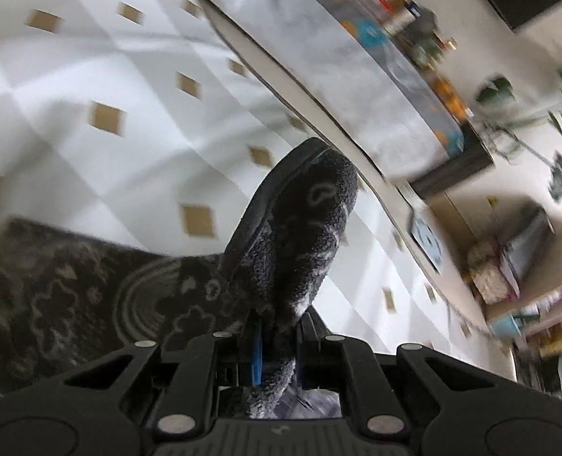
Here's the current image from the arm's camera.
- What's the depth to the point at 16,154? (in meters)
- about 0.27 meters
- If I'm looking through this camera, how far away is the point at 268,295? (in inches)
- about 5 inches
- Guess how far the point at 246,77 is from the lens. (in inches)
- about 27 inches
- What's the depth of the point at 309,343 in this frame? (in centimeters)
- about 11 centimeters
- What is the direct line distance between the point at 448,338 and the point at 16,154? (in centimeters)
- about 87 centimeters
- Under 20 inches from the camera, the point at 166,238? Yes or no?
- yes
